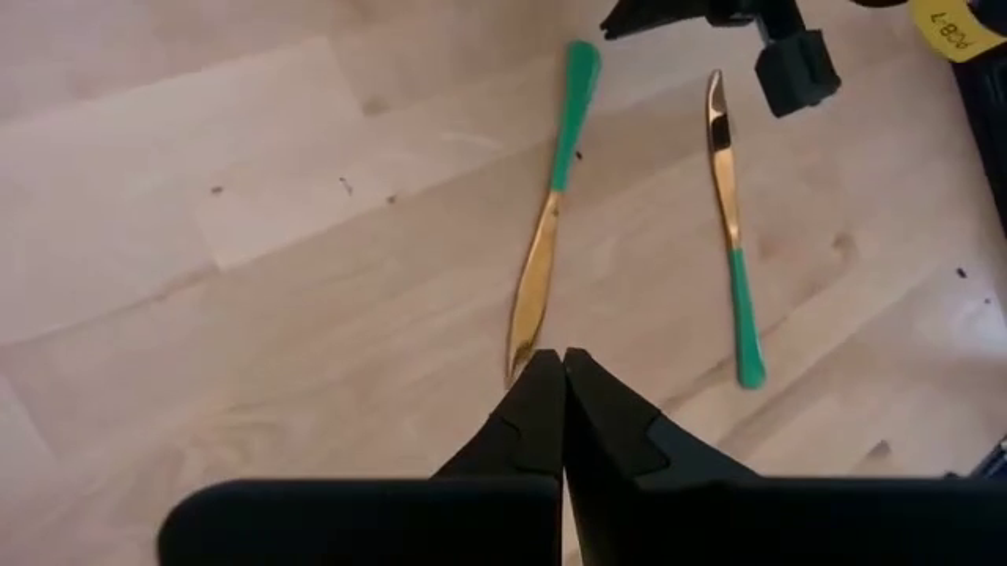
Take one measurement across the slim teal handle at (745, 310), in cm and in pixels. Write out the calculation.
Actual size ~ 10.3 cm
Opposite edges: (739, 248), (753, 389)
Size in the image = sqrt((753 - 739)**2 + (389 - 248)**2) = 142 px
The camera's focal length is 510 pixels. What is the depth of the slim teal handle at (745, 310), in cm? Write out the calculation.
Depth = focal length * actual size / size in the image = 510 * 10.3 / 142 = 37.0 cm
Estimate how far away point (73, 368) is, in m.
0.23
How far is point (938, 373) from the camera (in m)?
0.45
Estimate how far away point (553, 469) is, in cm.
6.1
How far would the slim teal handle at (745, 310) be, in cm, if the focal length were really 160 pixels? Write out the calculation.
Depth = focal length * actual size / size in the image = 160 * 10.3 / 142 = 11.6 cm
